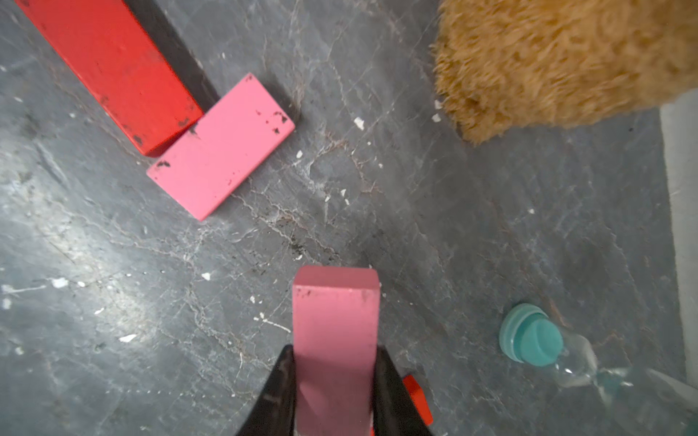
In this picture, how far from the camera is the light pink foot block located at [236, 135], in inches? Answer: 4.4 inches.
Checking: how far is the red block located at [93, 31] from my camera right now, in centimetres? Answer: 9.4 centimetres.
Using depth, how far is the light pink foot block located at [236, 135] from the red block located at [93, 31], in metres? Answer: 0.061 metres.
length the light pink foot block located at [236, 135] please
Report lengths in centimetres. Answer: 6.0 centimetres.
